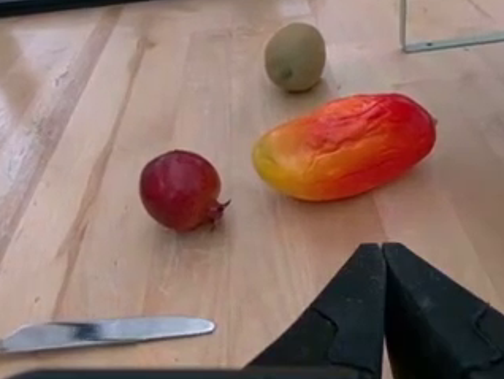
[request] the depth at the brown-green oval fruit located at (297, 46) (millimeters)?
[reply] 433 millimeters
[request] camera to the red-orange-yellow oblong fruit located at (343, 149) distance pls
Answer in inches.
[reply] 12.4 inches
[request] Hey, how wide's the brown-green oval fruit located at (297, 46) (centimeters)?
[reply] 5.2 centimeters
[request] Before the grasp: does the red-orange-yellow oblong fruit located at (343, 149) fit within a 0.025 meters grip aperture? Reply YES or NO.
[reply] NO
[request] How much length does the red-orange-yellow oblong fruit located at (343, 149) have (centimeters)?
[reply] 11.2 centimeters
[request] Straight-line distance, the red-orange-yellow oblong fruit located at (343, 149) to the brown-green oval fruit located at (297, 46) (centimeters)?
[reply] 15.5 centimeters
